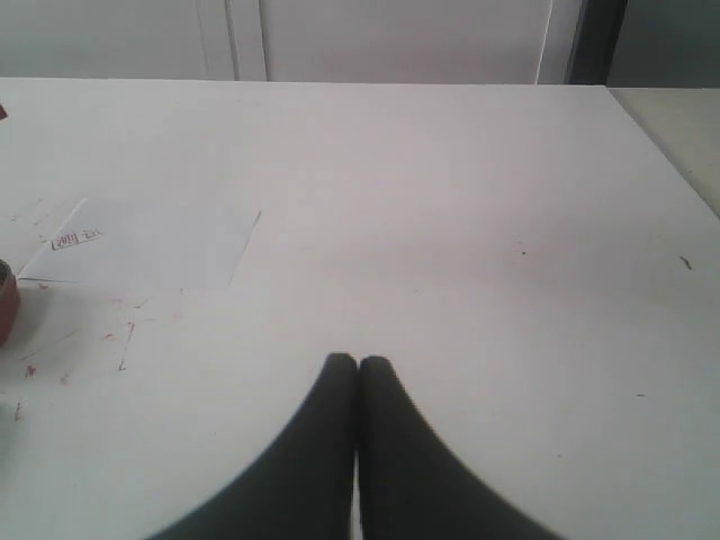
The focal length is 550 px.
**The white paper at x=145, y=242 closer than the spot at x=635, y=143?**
yes

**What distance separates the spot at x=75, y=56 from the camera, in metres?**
~0.828 m

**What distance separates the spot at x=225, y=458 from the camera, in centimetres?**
~29.3 cm

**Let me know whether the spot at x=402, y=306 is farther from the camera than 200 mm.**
yes

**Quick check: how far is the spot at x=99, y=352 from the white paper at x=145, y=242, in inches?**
~4.7 in

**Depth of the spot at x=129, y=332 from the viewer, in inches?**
~14.7 in

